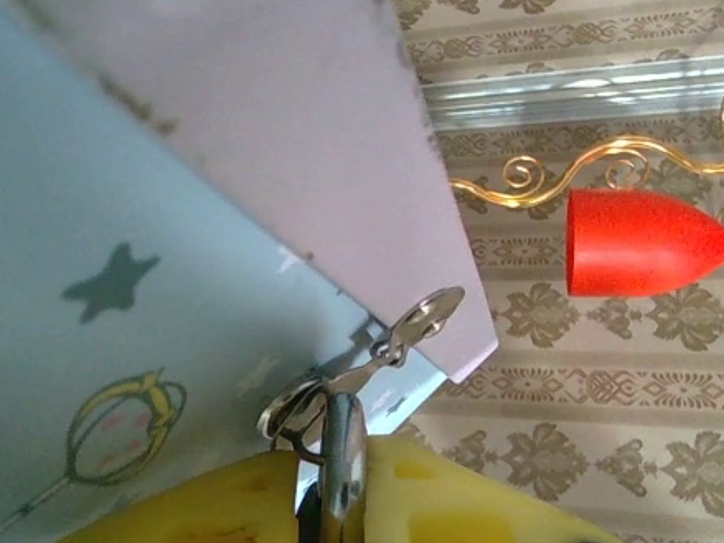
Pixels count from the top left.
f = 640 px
Depth-wise, pixel column 553, row 266 exceeds the padlock at column 340, row 504 by 23.8 inches.
Comparing pixel column 652, row 83 with the red goblet at column 660, row 238, the object at greater depth is pixel column 652, row 83.
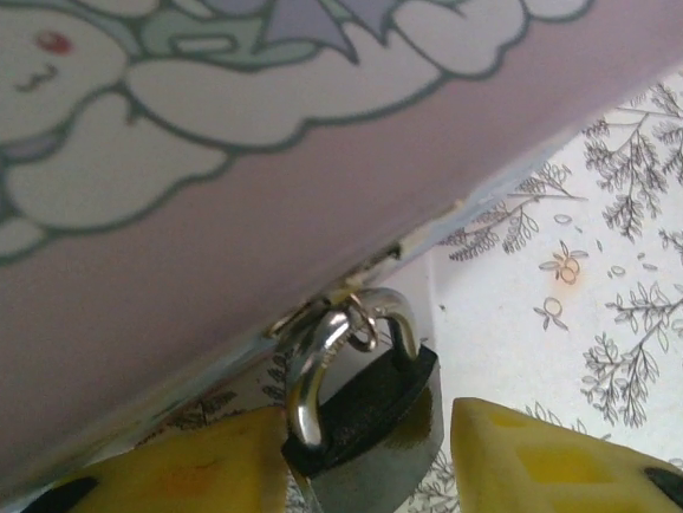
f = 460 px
Comparing the padlock at column 373, row 415 with the worktop at column 641, row 268, the object at greater depth is the worktop.
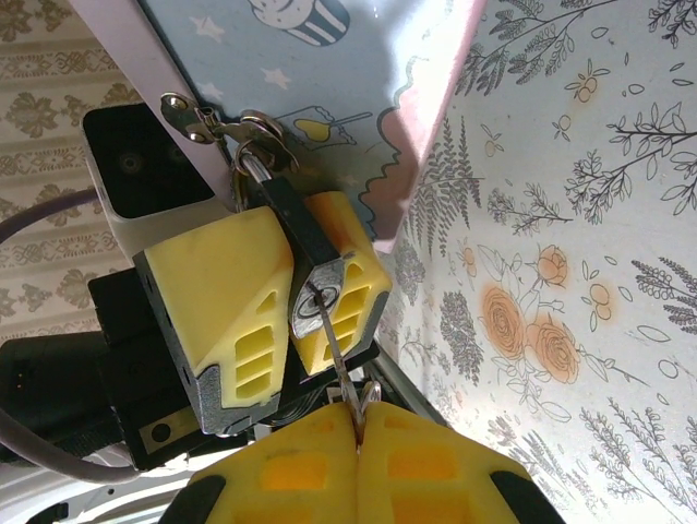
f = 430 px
Comparing pixel column 405, row 309 with pixel column 136, row 435, the object at greater depth is pixel column 405, row 309.
